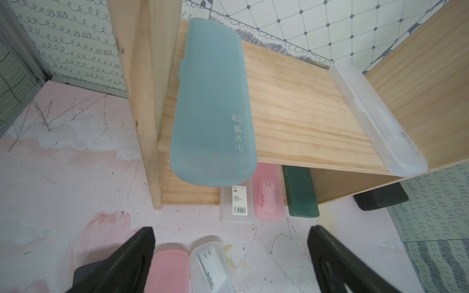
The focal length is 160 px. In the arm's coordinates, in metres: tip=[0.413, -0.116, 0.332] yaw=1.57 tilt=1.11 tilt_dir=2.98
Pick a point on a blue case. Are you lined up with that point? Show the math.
Blue case: at (212, 101)
Going straight down, the gripper lands at: (184, 258)
Error right in the picture ≈ -0.017 m, after correcting for the viewing angle (in raw pixels, the point is right of the landing spot)
Error up in the picture ≈ 0.108 m
Picture right, in the arm's axes = (cos(yaw), sin(yaw)) = (cos(1.57), sin(1.57)) = (0.001, 1.000)
Picture up, in the arm's axes = (-sin(yaw), cos(yaw)) = (-1.000, 0.001)
Move = error right × picture right + error up × picture up = -0.017 × (0.001, 1.000) + 0.108 × (-1.000, 0.001) = (-0.108, -0.017) m
Target = tip + move = (0.413, -0.116) + (-0.108, -0.017) = (0.305, -0.133) m
Distance to move = √((-0.108)² + (-0.017)²) = 0.109 m
Lined up (within 0.02 m)? 0.109 ≥ 0.02, so no
